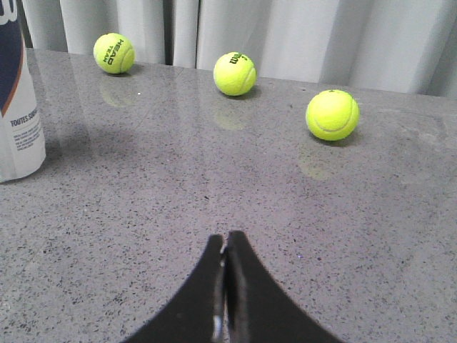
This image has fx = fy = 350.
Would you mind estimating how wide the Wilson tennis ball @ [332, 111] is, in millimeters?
About 65 mm

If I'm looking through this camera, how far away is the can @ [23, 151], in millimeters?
About 358 mm

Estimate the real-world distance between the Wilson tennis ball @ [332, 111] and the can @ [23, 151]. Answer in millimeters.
About 353 mm

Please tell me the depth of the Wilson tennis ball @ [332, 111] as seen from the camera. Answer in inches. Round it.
About 17 in

